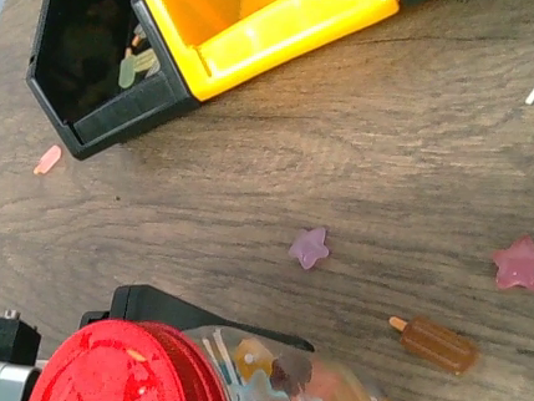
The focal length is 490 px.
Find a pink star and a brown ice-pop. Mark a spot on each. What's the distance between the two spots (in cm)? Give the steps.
Pink star: at (518, 263), depth: about 18.3 cm
Brown ice-pop: at (423, 338), depth: about 19.5 cm
Offset across the image: about 4.3 cm
Depth offset = 19.5 - 18.3 = 1.2 cm
Straight-line distance = sqrt(offset across the image^2 + depth offset^2) = sqrt(4.3^2 + 1.2^2) = 4.5 cm
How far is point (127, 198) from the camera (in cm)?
36.0
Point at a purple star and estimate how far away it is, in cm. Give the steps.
Position in the image: (308, 248)
Edges: (296, 257), (325, 236)
Span in the image = sqrt((325 - 296)^2 + (257 - 236)^2) = 36 px
Real span: about 1.8 cm
Depth = focal length * real span / span in the image = 490 * 1.8 / 36 = 24.5 cm
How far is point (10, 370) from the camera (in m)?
0.153
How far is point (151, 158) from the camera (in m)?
0.355
